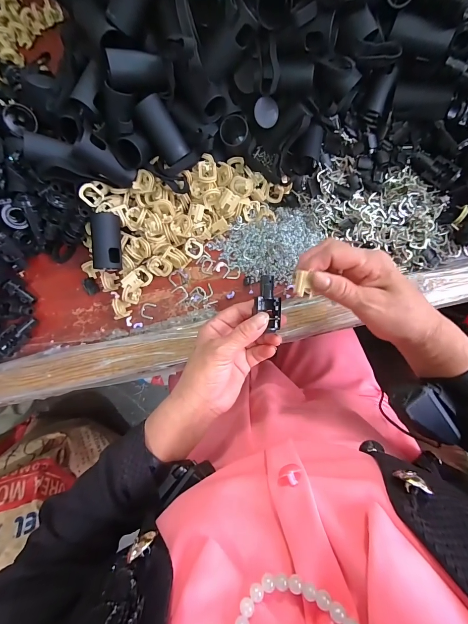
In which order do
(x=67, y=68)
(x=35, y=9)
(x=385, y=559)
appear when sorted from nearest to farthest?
1. (x=385, y=559)
2. (x=67, y=68)
3. (x=35, y=9)

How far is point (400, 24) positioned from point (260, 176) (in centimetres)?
19.7

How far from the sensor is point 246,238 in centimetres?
36.0

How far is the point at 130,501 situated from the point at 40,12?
0.609 meters

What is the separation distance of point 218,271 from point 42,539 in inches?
11.90

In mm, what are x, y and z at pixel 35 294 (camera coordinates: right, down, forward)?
(-251, -22, 366)

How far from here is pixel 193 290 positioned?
363 millimetres

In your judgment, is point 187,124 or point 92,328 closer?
point 187,124

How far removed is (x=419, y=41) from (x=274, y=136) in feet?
0.549

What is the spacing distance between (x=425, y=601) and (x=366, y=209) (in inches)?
13.87

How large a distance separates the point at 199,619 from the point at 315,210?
1.224 feet

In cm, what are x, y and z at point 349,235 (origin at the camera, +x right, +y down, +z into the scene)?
(14.3, -9.4, 35.6)

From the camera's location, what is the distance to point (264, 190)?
0.352 m

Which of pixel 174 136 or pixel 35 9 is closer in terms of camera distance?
pixel 174 136

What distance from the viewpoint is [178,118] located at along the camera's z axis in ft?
1.035

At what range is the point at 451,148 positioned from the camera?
328mm

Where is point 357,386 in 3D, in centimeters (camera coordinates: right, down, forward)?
(18.0, 10.8, 42.1)

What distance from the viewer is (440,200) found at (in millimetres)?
356

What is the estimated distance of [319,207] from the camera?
362 mm

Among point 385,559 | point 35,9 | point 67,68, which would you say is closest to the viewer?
point 385,559

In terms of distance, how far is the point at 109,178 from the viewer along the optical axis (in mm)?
328

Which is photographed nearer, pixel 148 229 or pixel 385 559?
pixel 385 559

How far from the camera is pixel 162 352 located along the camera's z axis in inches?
13.44
